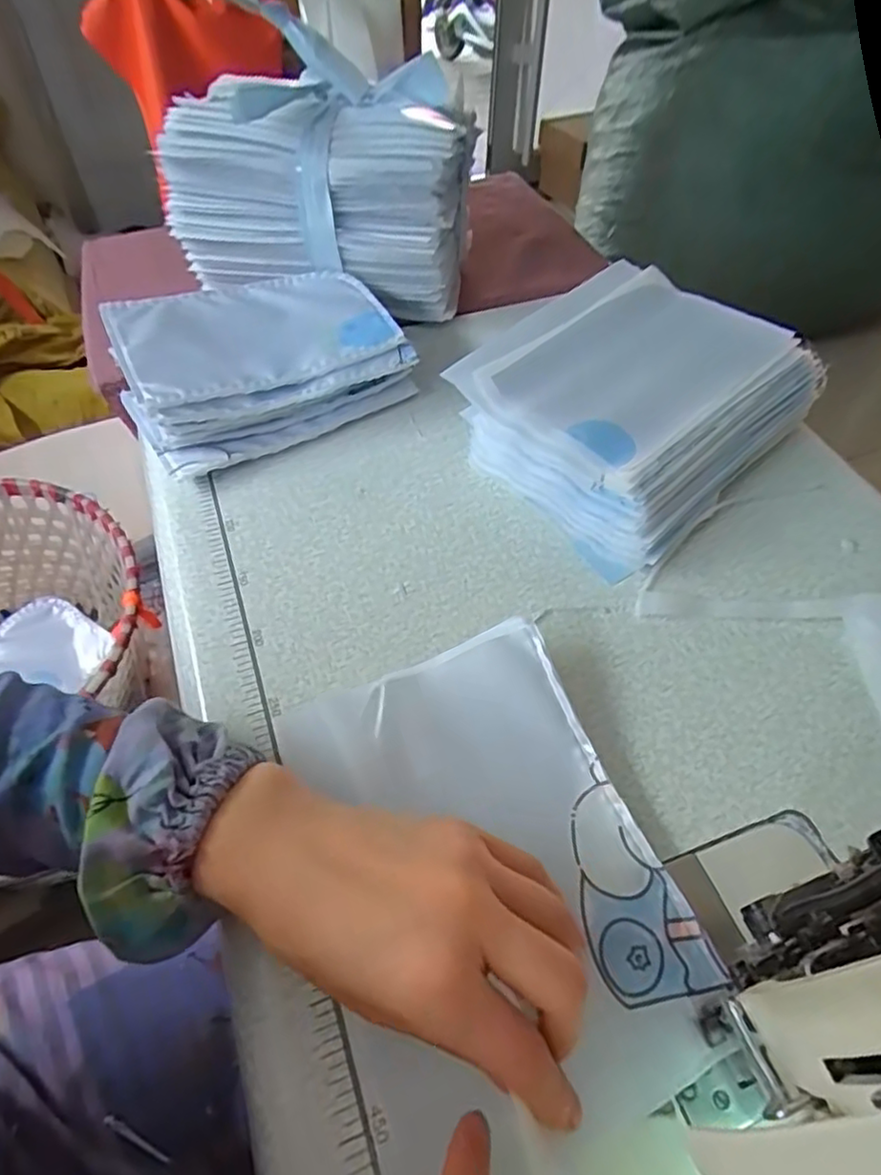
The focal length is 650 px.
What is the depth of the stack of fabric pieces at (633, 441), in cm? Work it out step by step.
Endpoints: (792, 332), (577, 550)
Real size: about 23.5 cm
Apparent size = sqrt((792 - 577)^2 + (550 - 332)^2) = 306 px
Distance = focal length * real size / apparent size = 650 * 23.5 / 306 = 49.9 cm
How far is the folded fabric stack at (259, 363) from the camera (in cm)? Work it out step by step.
Endpoints: (120, 399), (404, 332)
Real size: about 23.7 cm
Apparent size = sqrt((404 - 120)^2 + (399 - 332)^2) = 292 px
Distance = focal length * real size / apparent size = 650 * 23.7 / 292 = 52.8 cm
